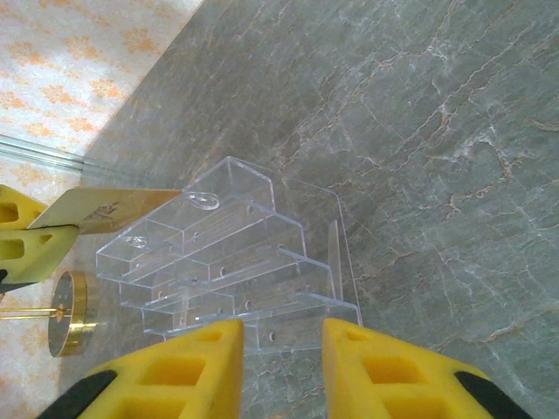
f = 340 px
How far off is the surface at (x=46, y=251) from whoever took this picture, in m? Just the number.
0.177

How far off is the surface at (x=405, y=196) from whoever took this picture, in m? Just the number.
0.212

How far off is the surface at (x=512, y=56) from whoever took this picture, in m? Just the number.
0.183

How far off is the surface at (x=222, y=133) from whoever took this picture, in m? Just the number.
0.377

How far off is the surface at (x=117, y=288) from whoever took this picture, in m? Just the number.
0.508

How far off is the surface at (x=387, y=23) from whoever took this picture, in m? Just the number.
0.246

